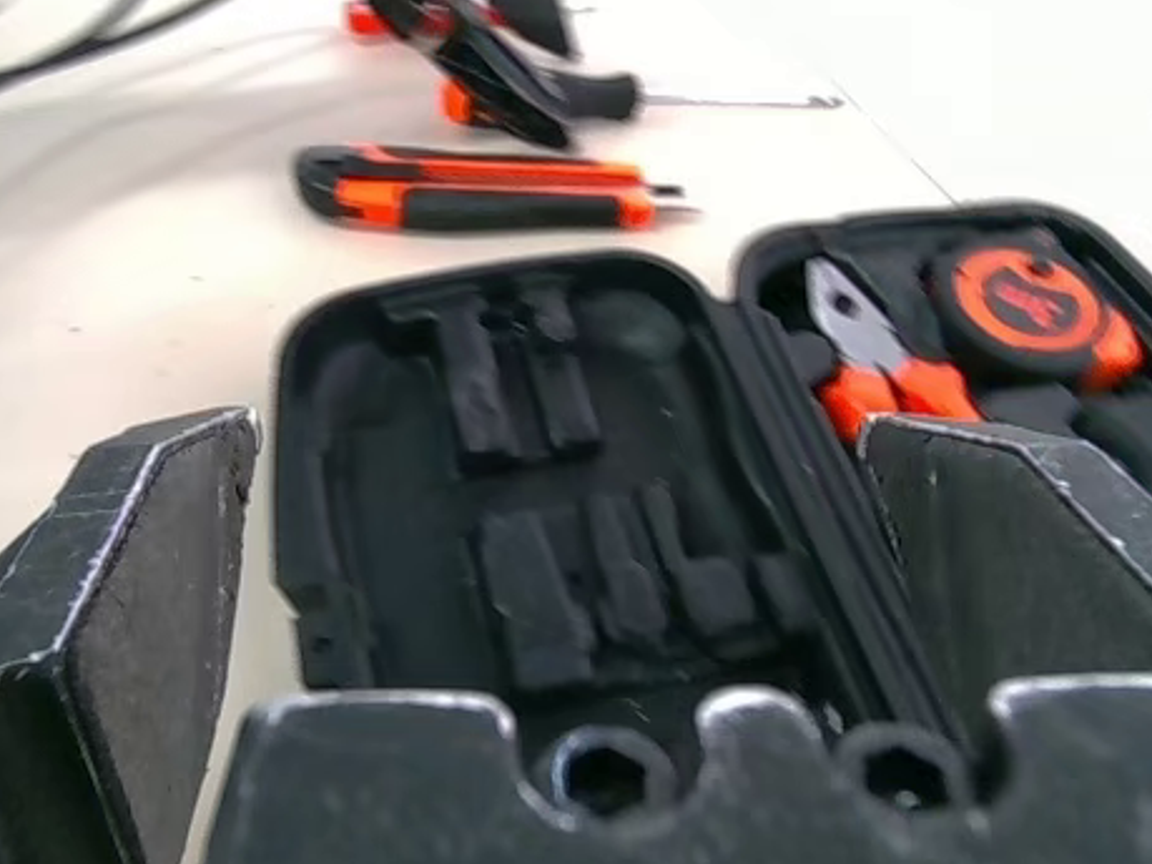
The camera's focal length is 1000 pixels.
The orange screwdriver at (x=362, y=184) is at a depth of 14.7 inches.
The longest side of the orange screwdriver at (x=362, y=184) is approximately 5.8 inches.
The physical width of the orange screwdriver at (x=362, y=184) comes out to 1.2 inches.
